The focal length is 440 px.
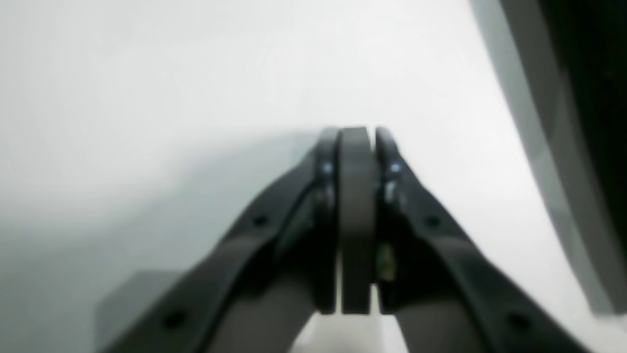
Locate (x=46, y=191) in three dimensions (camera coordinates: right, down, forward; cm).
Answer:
(-7.4, 0.4, 12.8)

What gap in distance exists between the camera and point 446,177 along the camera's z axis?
0.132 m

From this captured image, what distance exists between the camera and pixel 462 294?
0.221 feet

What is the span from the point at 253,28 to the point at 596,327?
0.485ft

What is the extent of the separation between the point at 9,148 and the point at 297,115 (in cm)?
8.0

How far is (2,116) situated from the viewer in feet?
0.411

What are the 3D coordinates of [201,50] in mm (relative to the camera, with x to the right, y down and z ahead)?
(-31, -36, 125)

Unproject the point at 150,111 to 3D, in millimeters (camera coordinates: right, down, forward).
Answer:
(-46, -19, 126)

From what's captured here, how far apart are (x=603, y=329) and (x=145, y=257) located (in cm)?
15.0

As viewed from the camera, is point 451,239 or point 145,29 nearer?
point 451,239

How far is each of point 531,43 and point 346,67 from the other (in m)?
0.059

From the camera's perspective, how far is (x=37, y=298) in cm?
13.2

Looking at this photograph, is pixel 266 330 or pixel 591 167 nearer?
pixel 266 330

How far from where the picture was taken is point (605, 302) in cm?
14.1

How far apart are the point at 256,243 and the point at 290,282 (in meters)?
0.015

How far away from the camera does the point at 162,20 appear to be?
12.4 centimetres

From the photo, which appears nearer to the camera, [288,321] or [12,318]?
[288,321]

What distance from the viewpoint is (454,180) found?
0.132 m

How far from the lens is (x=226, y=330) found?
0.222ft

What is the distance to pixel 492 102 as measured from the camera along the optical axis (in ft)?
0.426
